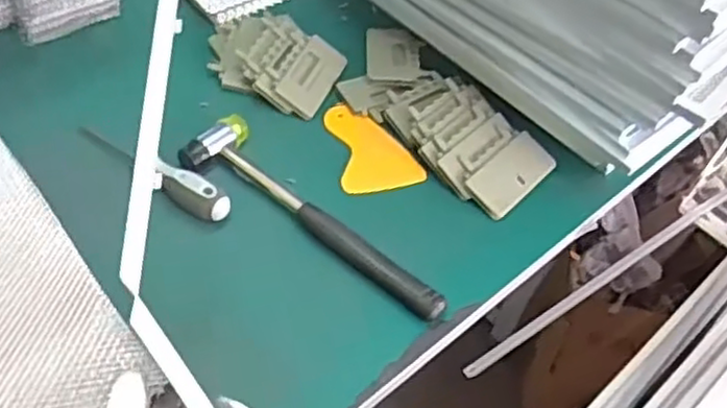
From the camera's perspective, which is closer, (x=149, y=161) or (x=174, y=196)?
(x=149, y=161)

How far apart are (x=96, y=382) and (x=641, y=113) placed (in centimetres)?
40.8

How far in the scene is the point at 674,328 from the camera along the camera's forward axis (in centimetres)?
77.9

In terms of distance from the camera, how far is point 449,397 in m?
1.18

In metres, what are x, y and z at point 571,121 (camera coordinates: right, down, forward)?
(0.162, -0.064, 0.591)

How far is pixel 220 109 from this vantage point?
65.6 centimetres

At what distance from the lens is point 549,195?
0.62 meters

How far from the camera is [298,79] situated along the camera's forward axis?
65.3 centimetres

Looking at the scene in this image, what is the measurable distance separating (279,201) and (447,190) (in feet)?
0.46

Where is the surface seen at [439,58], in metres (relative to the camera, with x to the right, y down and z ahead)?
(0.069, -0.131, 0.683)

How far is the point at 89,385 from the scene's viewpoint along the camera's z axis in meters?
0.42

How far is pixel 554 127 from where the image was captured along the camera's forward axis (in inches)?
24.15

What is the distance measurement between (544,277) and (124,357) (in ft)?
2.94

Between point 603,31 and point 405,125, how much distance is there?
0.576 ft

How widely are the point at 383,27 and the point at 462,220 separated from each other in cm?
23.5

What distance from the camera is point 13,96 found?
24.47 inches

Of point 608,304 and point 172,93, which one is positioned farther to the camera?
point 608,304

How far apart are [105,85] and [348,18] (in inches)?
9.55

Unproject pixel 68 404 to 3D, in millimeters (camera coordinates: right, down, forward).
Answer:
(-166, 113, 413)

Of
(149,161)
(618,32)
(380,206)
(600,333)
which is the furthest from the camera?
(600,333)

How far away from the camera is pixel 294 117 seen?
652mm

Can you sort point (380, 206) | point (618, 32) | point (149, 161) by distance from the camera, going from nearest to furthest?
point (149, 161)
point (618, 32)
point (380, 206)

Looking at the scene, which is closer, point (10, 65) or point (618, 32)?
point (618, 32)
